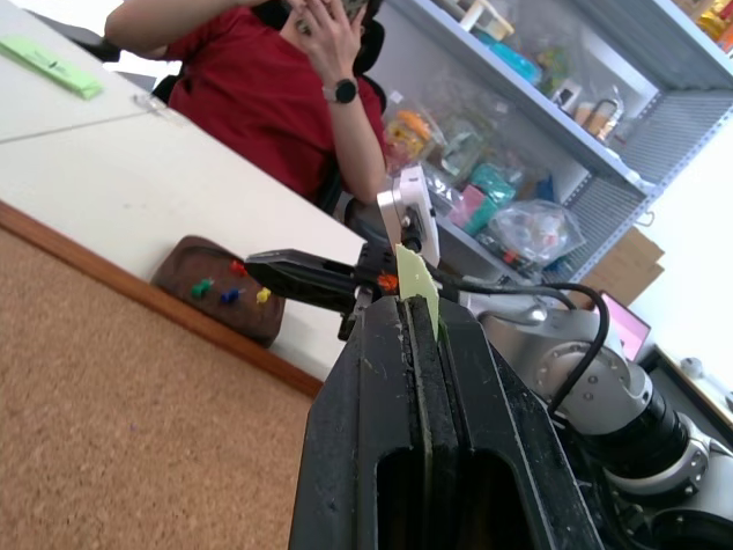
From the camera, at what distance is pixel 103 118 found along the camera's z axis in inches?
18.09

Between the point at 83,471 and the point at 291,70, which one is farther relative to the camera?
the point at 291,70

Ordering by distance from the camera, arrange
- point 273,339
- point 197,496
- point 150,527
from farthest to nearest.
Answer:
1. point 273,339
2. point 197,496
3. point 150,527

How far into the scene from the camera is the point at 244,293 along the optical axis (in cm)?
33.1

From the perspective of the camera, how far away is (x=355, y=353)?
7.3cm

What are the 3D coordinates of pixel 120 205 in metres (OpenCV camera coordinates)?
(-0.189, -0.053, 0.349)

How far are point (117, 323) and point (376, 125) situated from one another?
92.9cm

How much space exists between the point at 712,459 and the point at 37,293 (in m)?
0.399

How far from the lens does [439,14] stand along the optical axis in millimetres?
1365

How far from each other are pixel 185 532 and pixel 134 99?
543mm

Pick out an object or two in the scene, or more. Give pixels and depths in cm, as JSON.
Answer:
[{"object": "note", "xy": [416, 269], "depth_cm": 9.7}]

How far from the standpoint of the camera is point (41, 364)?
19.1 centimetres

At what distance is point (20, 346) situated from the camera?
19.1cm

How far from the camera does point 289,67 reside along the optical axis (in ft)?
3.061

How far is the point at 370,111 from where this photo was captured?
106.8cm

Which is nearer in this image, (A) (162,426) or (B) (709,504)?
(A) (162,426)

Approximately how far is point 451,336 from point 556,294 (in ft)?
0.806

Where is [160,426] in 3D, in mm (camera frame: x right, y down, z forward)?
(-93, 68, 203)
